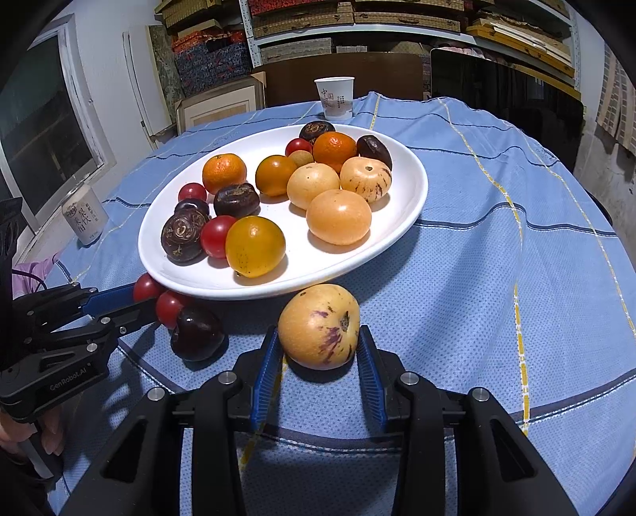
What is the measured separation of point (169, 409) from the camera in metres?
0.059

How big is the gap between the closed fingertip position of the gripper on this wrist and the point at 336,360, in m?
0.028

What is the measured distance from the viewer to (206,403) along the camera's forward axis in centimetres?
6.1

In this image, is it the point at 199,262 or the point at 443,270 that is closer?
the point at 443,270

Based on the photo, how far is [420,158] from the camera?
26.0 centimetres

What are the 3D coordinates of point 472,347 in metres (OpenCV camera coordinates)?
(0.077, 0.039, 0.102)

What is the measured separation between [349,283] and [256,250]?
62 millimetres

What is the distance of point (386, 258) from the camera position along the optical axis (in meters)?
0.165

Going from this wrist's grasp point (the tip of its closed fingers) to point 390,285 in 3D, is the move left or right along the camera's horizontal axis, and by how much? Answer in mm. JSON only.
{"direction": "right", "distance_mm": 44}

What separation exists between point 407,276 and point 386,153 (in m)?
0.110

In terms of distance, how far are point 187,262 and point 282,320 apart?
0.360 ft

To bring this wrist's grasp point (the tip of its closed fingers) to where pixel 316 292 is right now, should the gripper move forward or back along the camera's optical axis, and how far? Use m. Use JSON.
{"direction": "back", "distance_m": 0.019}

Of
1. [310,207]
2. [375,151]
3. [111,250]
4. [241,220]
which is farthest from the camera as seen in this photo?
[111,250]

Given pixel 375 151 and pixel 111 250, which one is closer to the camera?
pixel 375 151

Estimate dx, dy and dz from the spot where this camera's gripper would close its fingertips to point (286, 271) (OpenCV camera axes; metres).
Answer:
(-0.022, -0.036, 0.026)

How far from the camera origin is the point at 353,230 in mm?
150

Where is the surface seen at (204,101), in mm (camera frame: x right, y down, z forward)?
(-687, -1017, 1085)

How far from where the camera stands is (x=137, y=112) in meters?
0.918

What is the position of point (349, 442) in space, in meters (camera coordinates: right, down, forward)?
(0.014, 0.079, 0.092)

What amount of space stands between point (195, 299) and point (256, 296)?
0.048 meters

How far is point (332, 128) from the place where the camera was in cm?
24.8

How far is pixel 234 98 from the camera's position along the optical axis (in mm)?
1064

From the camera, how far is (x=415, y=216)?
13.4cm

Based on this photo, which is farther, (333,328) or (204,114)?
(204,114)

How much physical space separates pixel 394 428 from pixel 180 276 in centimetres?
15.7

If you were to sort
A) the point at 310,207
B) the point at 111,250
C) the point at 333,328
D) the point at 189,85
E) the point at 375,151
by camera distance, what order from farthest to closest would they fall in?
1. the point at 189,85
2. the point at 111,250
3. the point at 375,151
4. the point at 310,207
5. the point at 333,328

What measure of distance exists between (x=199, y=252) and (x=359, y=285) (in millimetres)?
122
